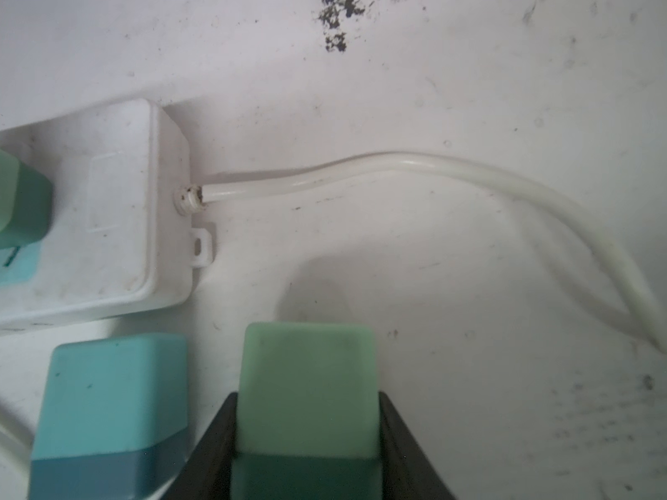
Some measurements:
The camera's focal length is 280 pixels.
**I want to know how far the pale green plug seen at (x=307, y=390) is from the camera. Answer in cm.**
Maybe 7.9 centimeters.

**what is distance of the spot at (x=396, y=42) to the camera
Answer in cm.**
Around 14.6 centimeters.

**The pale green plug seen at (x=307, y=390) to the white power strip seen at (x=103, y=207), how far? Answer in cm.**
Roughly 9.4 centimeters.

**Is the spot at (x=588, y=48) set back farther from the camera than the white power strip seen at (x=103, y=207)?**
yes

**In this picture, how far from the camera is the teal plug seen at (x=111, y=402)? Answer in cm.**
I'd say 8.3 centimeters.

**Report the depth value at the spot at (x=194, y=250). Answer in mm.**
It's 116 millimeters away.

